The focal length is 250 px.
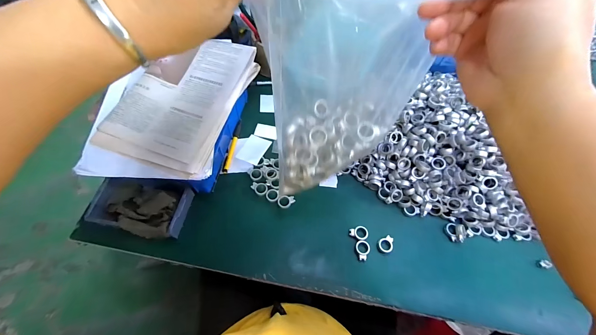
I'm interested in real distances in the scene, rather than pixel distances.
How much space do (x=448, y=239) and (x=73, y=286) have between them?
147.5cm

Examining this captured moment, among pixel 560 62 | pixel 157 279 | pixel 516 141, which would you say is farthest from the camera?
pixel 157 279

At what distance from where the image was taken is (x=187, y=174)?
1.343 feet

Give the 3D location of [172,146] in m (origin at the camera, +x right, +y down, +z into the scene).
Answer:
(-0.215, -0.036, 0.428)

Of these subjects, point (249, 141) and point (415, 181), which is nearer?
point (415, 181)

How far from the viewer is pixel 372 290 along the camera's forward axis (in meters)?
0.43

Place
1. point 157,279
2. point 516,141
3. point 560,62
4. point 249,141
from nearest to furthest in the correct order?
1. point 560,62
2. point 516,141
3. point 249,141
4. point 157,279

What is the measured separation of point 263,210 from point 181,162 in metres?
0.18

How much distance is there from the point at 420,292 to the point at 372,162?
251mm

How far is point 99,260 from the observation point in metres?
1.11

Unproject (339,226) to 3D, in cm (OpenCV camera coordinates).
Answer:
(8.0, 11.4, 48.2)

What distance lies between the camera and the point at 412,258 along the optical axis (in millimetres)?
455

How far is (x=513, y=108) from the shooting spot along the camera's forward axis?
159 millimetres

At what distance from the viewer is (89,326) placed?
3.215ft

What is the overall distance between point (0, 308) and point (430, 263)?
177.0cm

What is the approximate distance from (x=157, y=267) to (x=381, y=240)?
106.2 centimetres

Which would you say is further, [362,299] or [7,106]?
[362,299]

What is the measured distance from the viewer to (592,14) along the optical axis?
0.14 m

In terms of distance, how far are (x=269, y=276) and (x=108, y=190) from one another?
1.061 feet

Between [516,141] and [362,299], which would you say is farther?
[362,299]

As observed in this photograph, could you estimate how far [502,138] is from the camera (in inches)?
7.03

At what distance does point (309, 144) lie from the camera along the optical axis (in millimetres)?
346

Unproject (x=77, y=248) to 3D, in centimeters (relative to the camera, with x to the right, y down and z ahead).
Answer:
(-94.5, 35.0, 107.2)
